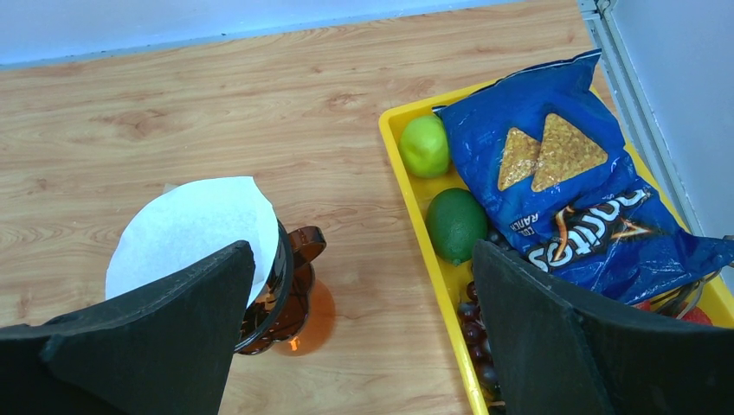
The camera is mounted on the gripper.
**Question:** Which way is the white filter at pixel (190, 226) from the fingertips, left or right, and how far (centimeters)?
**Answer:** left: 9.8

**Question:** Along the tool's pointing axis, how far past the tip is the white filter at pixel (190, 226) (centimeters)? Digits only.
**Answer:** 5.1

